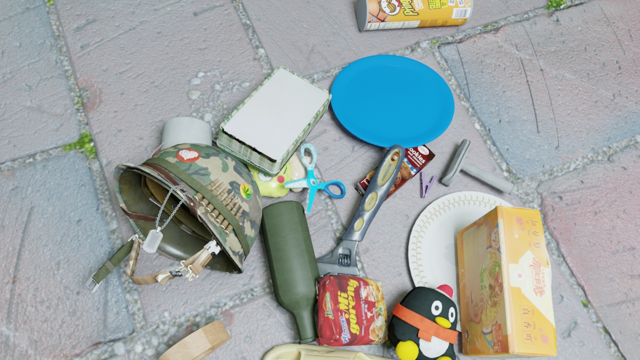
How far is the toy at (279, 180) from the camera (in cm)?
76.2
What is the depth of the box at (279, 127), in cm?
76.6
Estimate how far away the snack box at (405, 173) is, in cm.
79.2
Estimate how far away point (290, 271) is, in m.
0.652
